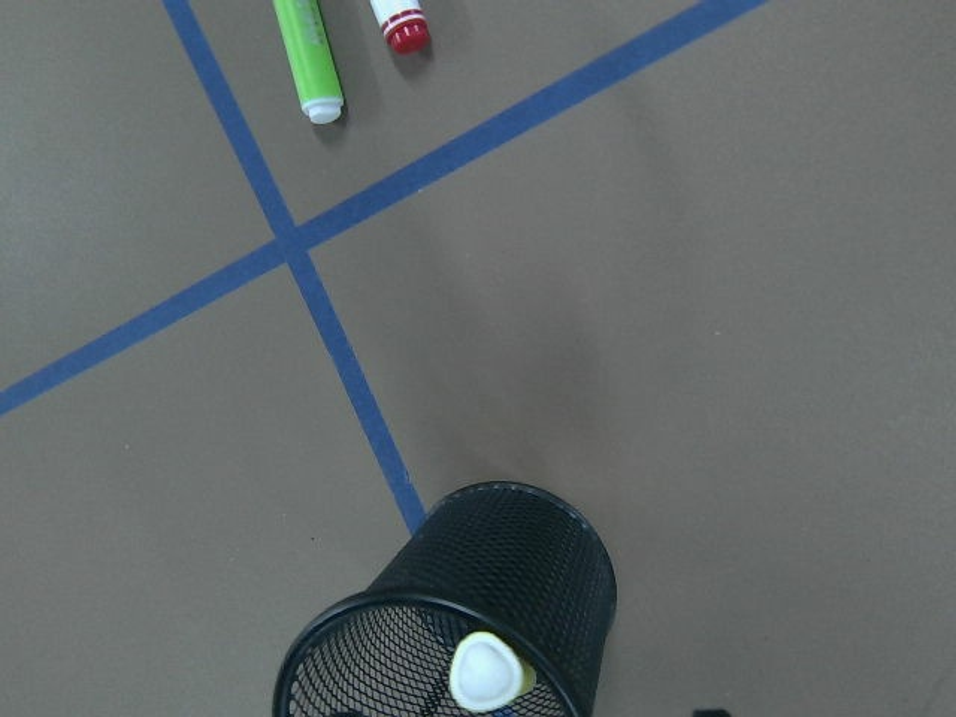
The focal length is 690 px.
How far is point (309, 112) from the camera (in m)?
0.252
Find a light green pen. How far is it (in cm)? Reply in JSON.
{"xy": [296, 36], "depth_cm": 24.7}
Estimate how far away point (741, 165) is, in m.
0.226
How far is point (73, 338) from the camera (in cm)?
31.1
